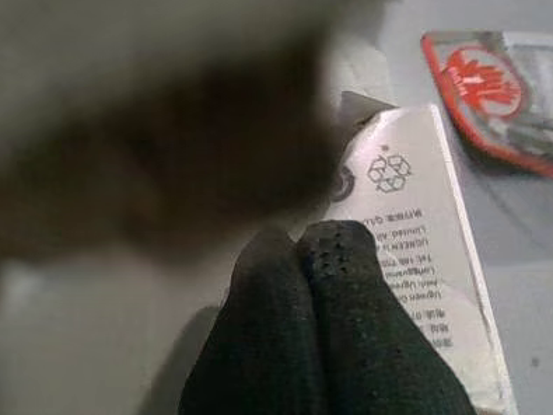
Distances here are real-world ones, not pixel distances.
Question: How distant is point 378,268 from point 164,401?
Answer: 4.8 cm.

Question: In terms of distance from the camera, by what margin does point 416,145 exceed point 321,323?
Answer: 6.9 cm.

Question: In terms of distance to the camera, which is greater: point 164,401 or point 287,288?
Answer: Point 164,401.

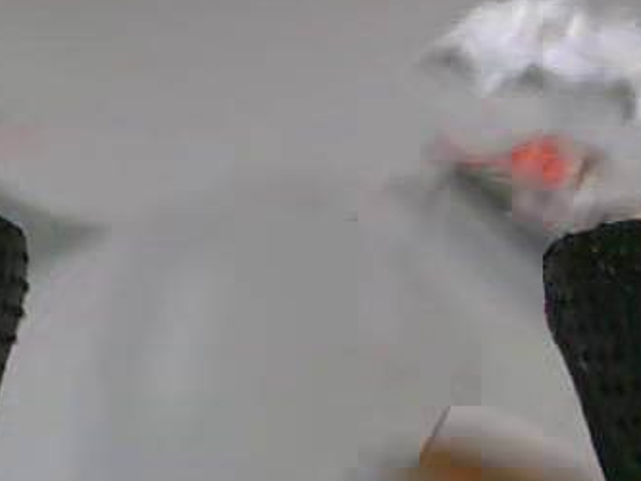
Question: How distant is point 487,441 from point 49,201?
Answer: 17.0 cm.

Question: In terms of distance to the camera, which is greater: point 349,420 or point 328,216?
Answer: Point 328,216.

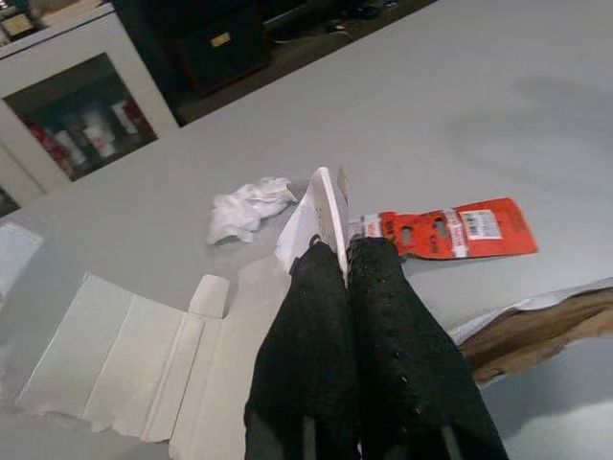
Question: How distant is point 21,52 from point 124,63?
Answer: 20.0 cm.

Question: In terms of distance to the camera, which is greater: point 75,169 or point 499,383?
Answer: Point 75,169.

